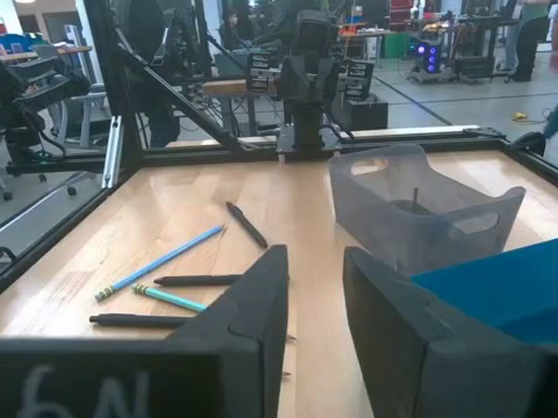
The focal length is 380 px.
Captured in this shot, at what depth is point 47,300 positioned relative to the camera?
388mm

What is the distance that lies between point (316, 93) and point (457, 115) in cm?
379.8

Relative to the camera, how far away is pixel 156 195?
0.63m

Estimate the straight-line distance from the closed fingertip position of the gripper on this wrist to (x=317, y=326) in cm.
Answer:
23.8

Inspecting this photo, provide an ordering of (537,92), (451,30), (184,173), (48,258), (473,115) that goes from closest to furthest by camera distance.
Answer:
(48,258)
(184,173)
(473,115)
(537,92)
(451,30)

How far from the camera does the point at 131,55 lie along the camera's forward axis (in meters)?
0.71

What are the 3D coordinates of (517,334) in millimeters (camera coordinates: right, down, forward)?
(192, 101, 303)

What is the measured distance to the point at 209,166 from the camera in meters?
0.75

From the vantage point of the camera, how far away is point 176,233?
0.50m

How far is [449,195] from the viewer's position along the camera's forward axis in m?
0.47

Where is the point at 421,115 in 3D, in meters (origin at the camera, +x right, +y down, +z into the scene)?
(1.464, -0.963, 3.873)

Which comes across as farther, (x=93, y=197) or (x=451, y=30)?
(x=451, y=30)

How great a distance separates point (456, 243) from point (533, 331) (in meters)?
0.09

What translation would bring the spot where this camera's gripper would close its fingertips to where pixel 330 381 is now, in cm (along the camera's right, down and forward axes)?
(2.8, 10.9, 16.9)

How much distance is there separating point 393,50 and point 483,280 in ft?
18.19

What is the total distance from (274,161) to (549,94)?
4.93m

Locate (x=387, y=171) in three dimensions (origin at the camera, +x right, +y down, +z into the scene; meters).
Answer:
(0.151, -0.053, 0.524)

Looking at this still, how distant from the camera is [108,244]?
0.49m

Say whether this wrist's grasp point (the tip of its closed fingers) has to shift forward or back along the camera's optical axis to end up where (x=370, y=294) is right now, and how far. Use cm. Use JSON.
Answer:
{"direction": "back", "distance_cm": 2.7}

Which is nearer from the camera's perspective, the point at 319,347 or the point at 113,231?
the point at 319,347

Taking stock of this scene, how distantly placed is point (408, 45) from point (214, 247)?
18.114 ft

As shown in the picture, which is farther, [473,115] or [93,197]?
[473,115]

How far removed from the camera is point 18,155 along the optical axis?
762 mm

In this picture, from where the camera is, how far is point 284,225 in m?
0.50

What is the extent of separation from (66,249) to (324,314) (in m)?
0.35

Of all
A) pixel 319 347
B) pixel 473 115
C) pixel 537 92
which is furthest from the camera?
pixel 537 92

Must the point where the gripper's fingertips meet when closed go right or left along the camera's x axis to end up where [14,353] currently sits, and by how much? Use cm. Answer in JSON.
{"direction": "left", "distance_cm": 3.5}
